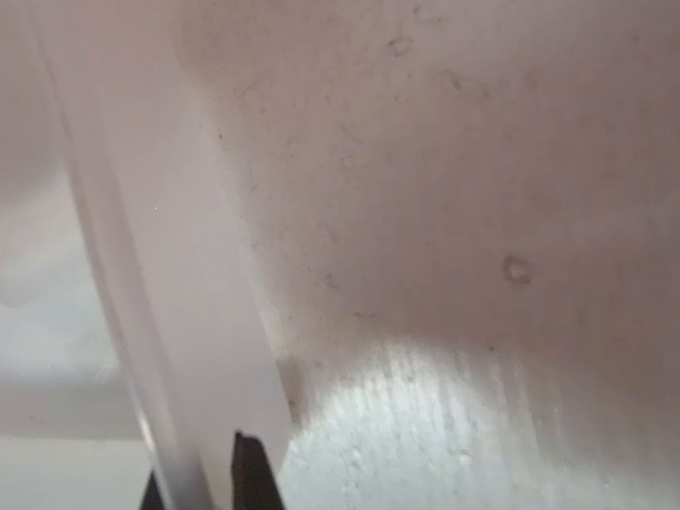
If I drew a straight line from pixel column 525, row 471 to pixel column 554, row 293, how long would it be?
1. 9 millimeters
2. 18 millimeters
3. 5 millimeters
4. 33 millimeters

4. 33 millimeters

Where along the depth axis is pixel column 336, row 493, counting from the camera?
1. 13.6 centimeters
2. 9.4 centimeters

1. 13.6 centimeters

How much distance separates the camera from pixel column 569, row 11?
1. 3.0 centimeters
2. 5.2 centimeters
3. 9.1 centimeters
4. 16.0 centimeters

3. 9.1 centimeters

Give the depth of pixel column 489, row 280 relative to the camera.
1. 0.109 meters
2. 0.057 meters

1. 0.109 meters

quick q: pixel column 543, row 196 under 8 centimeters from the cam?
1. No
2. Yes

1. No

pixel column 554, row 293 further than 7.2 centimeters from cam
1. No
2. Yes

2. Yes

